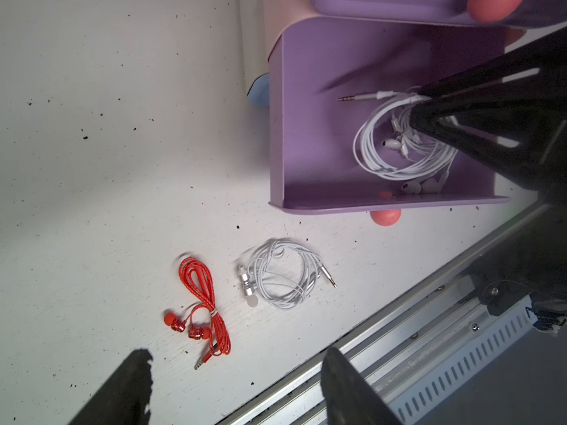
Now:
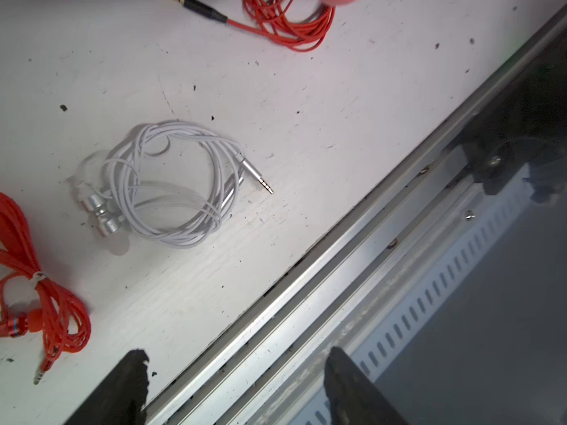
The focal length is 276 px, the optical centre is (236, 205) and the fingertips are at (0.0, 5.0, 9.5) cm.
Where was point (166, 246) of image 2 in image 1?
[273, 307]
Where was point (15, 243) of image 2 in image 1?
[208, 291]
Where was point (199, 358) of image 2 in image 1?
[277, 381]
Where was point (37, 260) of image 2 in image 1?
[215, 301]
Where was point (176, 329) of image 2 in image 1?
[269, 358]
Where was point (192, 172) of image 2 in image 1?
[292, 267]
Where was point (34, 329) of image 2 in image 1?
[204, 337]
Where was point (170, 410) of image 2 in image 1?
[254, 413]
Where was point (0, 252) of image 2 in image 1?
[201, 294]
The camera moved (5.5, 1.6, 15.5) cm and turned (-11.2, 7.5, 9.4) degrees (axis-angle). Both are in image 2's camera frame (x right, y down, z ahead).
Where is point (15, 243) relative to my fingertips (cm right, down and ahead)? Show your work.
Match in image 1: (208, 291)
Lens distortion: small
Corrected for the turn = (208, 291) rotated by (11.2, -7.5, -9.4) degrees = (183, 242)
Shift in x = 183 − 15 = 168 px
Pixels from centre = 183 − 236 = -53 px
Depth = (focal length × move right − pixels from centre × move ahead) ÷ shift = (276 × 5.5 − (-53) × 15.5) ÷ 168 = (1518 − (-821.5)) ÷ 168 = 2339.5 ÷ 168 = 13.9 cm
Right of the camera = (x − centre x) × depth ÷ focal length = (15 − 236) × 13.9 ÷ 276 = -11.1 cm
Down from the camera = (y − centre y) × depth ÷ focal length = (243 − 205) × 13.9 ÷ 276 = 1.9 cm
Offset = (right, down, depth) − fingertips = (-11.1, 1.9, 13.9) − (0.0, 5.0, 9.5) = (-11.1, -3.1, 4.4) cm
Would closing now pinch that exact spot? no
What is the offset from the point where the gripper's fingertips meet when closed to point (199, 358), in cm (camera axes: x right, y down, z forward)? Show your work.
Match in image 1: (277, 381)
Lens distortion: small
Corrected for the turn = (277, 381) rotated by (11.2, -7.5, -9.4) degrees = (260, 306)
Shift in x = 260 − 199 = 61 px
Pixels from centre = 260 − 236 = 24 px
Depth = (focal length × move right − pixels from centre × move ahead) ÷ shift = (276 × 5.5 − 24 × 15.5) ÷ 61 = (1518 − 372) ÷ 61 = 1146 ÷ 61 = 18.8 cm
Right of the camera ≈ -2.6 cm
Down from the camera ≈ 9.7 cm
Offset = (right, down, depth) − fingertips = (-2.6, 9.7, 18.8) − (0.0, 5.0, 9.5) = (-2.6, 4.7, 9.3) cm
Would closing now pinch that exact spot? no
